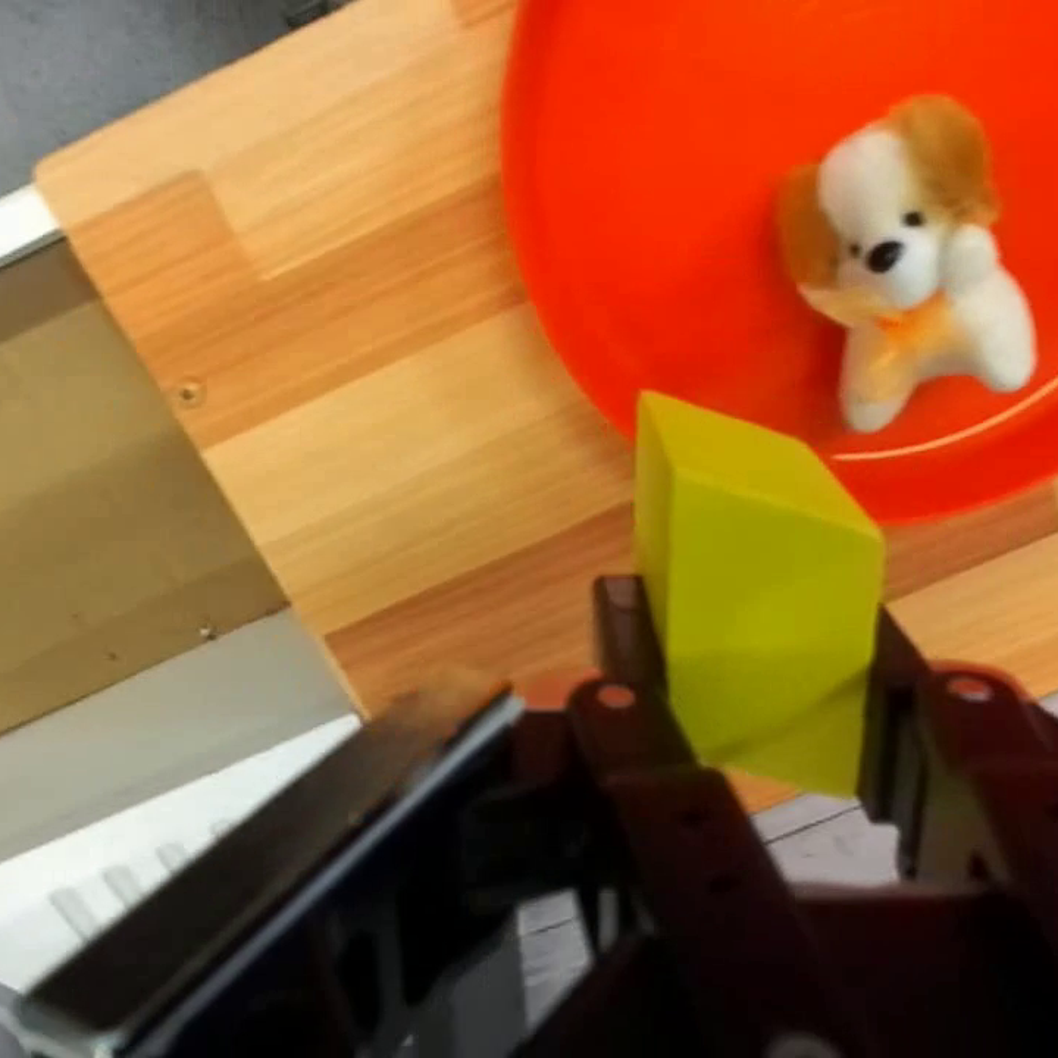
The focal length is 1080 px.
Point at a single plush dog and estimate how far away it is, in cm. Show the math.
Location: (914, 278)
Endpoints: (864, 126), (938, 380)
Size in the image = √((938 - 864)² + (380 - 126)²) = 265 px
Actual size ≈ 5.9 cm
Depth = focal length × actual size / size in the image = 1080 × 5.9 / 265 = 24.0 cm
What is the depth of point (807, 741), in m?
0.148
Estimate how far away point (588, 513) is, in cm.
28.6
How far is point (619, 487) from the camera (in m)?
0.283
